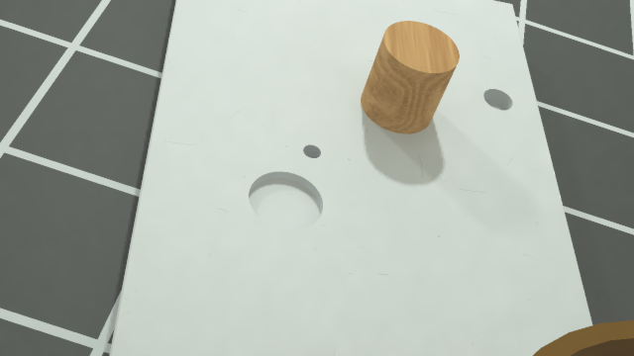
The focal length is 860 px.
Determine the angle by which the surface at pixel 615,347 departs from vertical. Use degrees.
6°.

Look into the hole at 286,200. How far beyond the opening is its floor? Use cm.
0.3cm.

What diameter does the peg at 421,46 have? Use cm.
2.6cm.

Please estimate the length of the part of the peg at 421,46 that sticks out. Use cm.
2.8cm.

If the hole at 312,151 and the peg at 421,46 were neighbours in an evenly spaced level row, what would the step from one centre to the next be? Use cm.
4.1cm.

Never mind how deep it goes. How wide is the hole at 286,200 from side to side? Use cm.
2.3cm.

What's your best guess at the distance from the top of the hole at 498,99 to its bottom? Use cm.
0.5cm.

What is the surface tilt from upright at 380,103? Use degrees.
0°.

